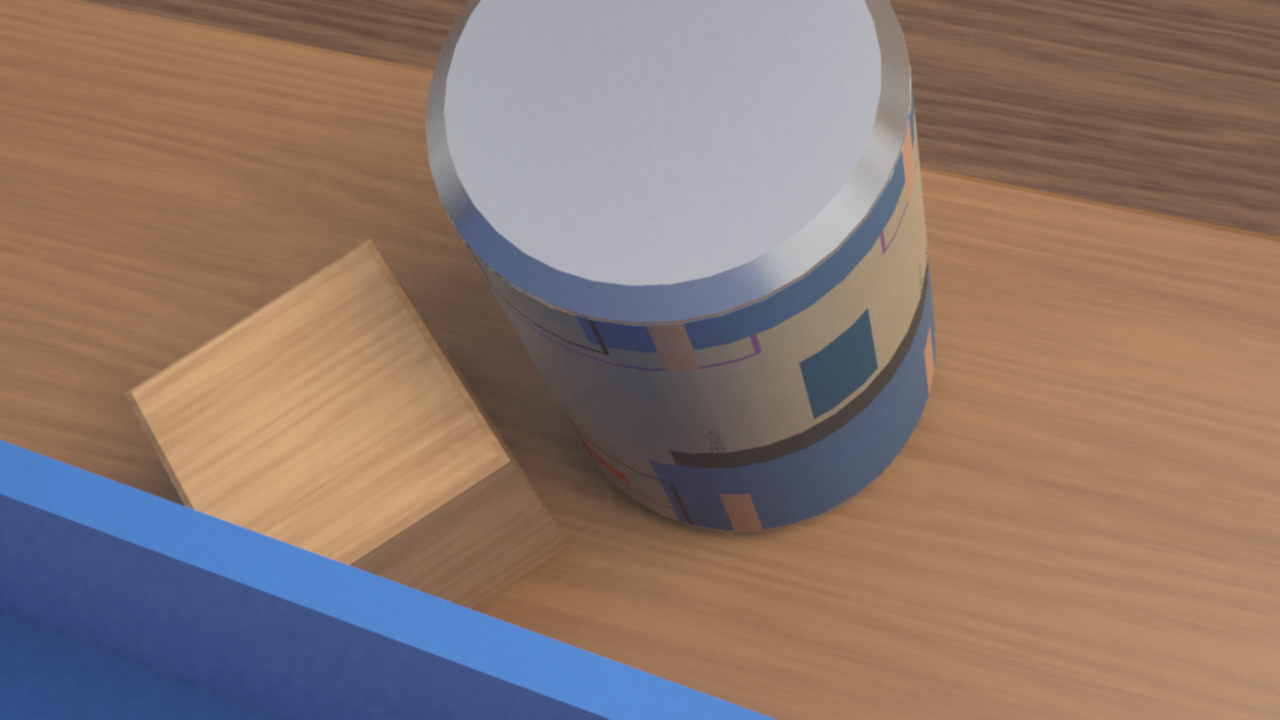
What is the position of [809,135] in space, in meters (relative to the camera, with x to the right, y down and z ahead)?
(0.025, -0.033, 0.289)

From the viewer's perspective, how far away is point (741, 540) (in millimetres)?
383

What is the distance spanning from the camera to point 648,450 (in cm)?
34.3

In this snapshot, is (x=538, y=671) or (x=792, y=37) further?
(x=792, y=37)

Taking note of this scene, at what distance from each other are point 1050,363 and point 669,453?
8.8 cm

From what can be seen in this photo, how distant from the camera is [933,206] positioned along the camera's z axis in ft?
1.32

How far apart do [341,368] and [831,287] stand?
0.329 feet

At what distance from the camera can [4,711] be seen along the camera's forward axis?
39.3 cm

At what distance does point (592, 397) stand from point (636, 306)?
44 millimetres

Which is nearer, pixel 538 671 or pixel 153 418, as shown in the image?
pixel 538 671

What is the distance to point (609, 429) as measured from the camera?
34.2cm

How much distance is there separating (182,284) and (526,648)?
24.2cm

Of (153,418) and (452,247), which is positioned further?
(452,247)

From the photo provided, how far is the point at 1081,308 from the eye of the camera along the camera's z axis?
0.39m

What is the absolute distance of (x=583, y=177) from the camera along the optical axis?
0.962 feet

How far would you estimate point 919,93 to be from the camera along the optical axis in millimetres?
1423

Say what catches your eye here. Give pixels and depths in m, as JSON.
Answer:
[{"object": "block", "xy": [349, 438], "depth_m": 0.348}]

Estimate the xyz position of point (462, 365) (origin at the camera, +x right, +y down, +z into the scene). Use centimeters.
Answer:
(-3.6, 0.1, 40.8)
